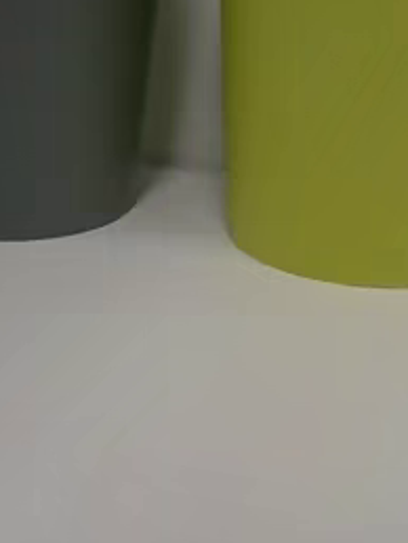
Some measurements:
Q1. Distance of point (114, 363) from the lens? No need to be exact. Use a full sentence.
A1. Measured from the camera, point (114, 363) is 0.36 meters away.

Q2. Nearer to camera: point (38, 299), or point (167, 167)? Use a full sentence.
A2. Of point (38, 299) and point (167, 167), the lower depth value goes to point (38, 299).

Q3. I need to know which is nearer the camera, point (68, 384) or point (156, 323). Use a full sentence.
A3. Of the two, point (68, 384) and point (156, 323), the one nearest the camera is point (68, 384).

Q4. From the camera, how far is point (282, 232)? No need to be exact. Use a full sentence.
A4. From the look of it, point (282, 232) is 0.46 meters from the camera.

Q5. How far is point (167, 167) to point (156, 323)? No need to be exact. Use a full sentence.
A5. The vector from point (167, 167) to point (156, 323) has a length of 0.26 meters.

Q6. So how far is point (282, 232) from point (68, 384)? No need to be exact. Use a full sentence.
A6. The estimated distance from point (68, 384) to point (282, 232) is 0.17 meters.

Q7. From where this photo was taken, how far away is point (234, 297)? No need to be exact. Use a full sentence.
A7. The estimated depth of point (234, 297) from the camera is 0.43 meters.

